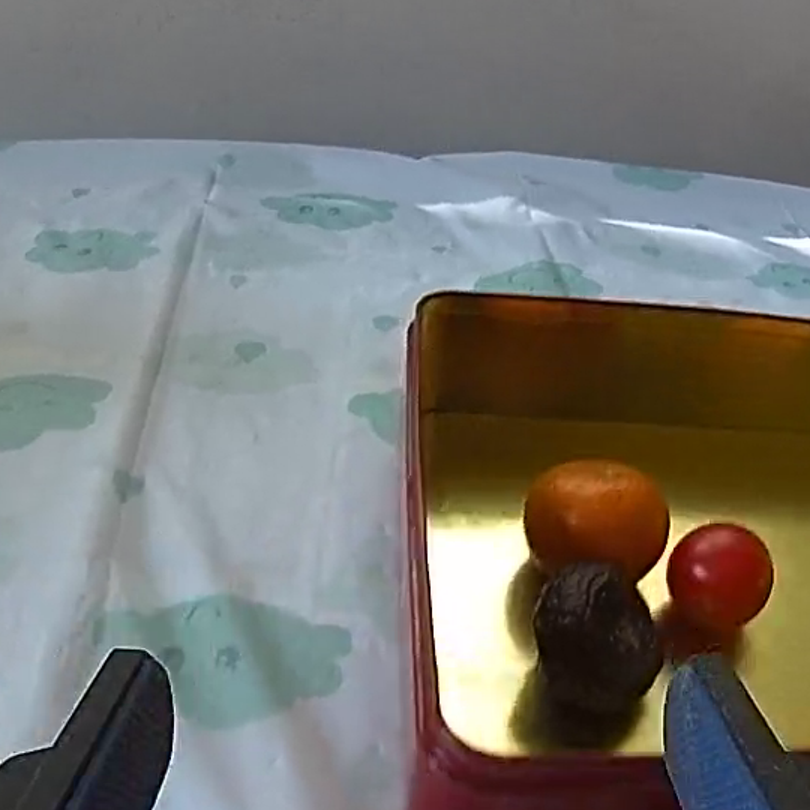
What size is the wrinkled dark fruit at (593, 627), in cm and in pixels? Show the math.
True size ≈ 3.9 cm
Edge pixels: (577, 564), (615, 715)
Size in pixels = √((615 − 577)² + (715 − 564)²) = 156 px
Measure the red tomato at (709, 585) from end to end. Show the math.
True size ≈ 3.1 cm
Edge pixels: (678, 617), (758, 537)
Size in pixels = √((758 − 678)² + (617 − 537)²) = 113 px
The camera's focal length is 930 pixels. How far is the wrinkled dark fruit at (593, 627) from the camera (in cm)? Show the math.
Depth = focal length × true size / size in pixels = 930 × 3.9 / 156 = 23.2 cm
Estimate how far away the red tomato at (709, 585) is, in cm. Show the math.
Depth = focal length × true size / size in pixels = 930 × 3.1 / 113 = 25.5 cm
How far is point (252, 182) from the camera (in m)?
0.476
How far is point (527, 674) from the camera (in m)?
0.235
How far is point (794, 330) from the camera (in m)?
0.307
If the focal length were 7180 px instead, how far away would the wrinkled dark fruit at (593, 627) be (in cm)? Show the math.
Depth = focal length × true size / size in pixels = 7180 × 3.9 / 156 = 179.5 cm
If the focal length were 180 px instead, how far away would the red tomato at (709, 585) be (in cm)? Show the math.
Depth = focal length × true size / size in pixels = 180 × 3.1 / 113 = 4.9 cm
